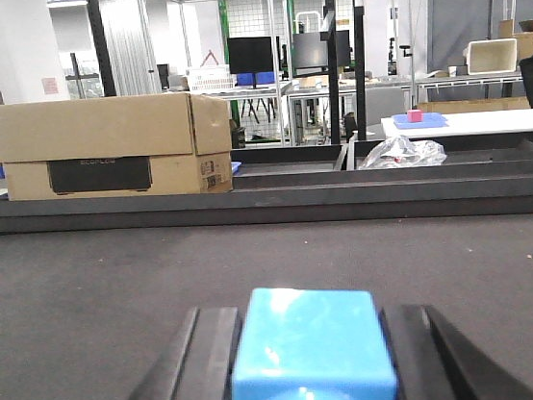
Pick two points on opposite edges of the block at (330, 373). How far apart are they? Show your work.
True size ≈ 2.9 cm
Edge pixels: (232, 373), (396, 373)
Size in pixels = 396 − 232 = 164 px
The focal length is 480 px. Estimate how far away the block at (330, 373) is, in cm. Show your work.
Depth = focal length × true size / size in pixels = 480 × 2.9 / 164 = 8.5 cm
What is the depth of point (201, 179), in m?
1.05
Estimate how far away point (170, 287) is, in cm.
78.7
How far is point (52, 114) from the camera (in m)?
1.03
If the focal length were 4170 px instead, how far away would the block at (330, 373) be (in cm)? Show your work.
Depth = focal length × true size / size in pixels = 4170 × 2.9 / 164 = 73.7 cm
